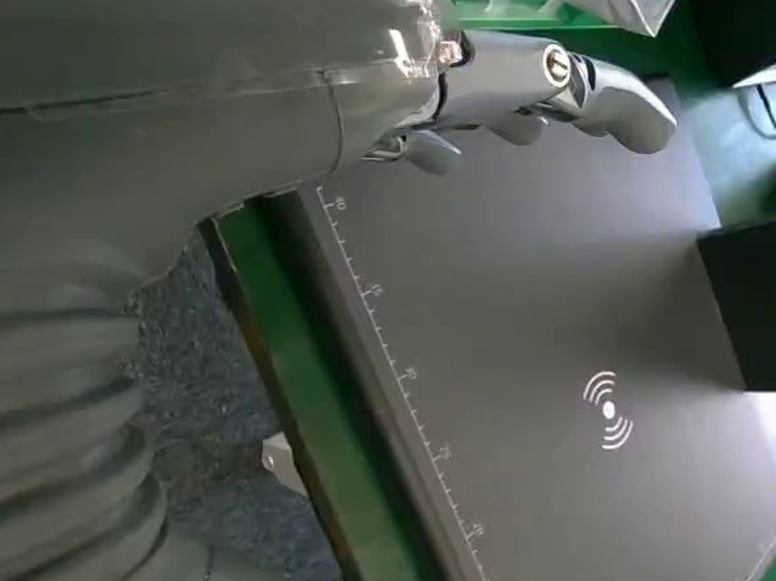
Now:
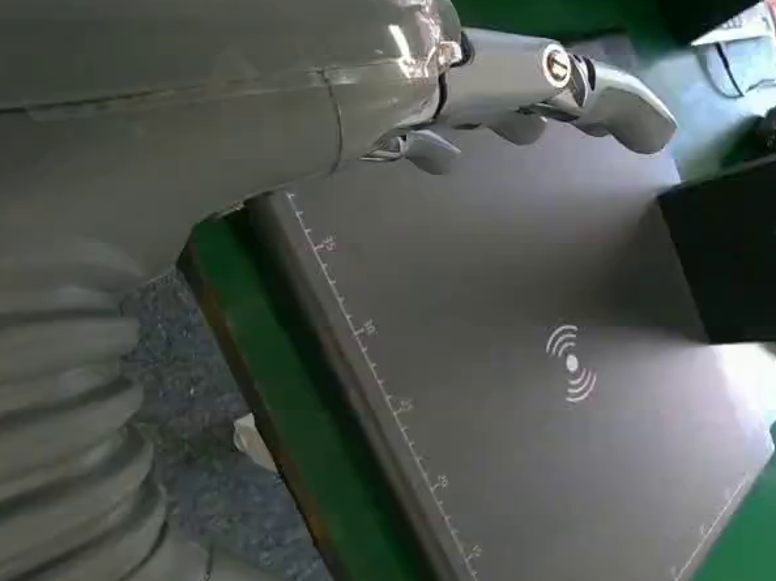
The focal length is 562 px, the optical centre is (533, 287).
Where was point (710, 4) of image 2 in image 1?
[755, 48]
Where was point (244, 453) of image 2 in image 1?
[272, 473]
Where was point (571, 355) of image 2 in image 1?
[608, 402]
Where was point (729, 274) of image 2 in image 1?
[770, 322]
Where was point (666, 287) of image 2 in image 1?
[705, 332]
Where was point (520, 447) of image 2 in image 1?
[555, 495]
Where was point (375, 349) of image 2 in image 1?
[417, 394]
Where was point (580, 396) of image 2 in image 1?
[616, 443]
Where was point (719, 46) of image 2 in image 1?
[760, 87]
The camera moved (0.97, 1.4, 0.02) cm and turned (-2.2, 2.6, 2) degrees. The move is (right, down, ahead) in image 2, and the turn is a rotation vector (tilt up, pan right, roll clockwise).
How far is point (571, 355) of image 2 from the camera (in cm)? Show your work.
Match in image 1: (608, 402)
Lens distortion: small
Without the rotation = (608, 402) rotated by (2.2, -2.6, -2) degrees = (585, 377)
Parallax in y = 377 - 355 = 22 px
Pixels from centre = 377 - 287 = 90 px
Depth = (focal length * move down - pixels from centre * move ahead) / parallax = (562 * 1.4 - 90 * 0.02) / 22 = (786.8 - 1.8) / 22 = 785 / 22 = 35.7 cm
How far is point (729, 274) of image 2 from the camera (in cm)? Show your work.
Match in image 1: (770, 322)
Lens distortion: small
Without the rotation = (770, 322) rotated by (2.2, -2.6, -2) degrees = (741, 292)
Parallax in y = 292 - 274 = 18 px
Pixels from centre = 292 - 287 = 5 px
Depth = (focal length * move down - pixels from centre * move ahead) / parallax = (562 * 1.4 - 5 * 0.02) / 18 = (786.8 - 0.1) / 18 = 786.7 / 18 = 43.7 cm
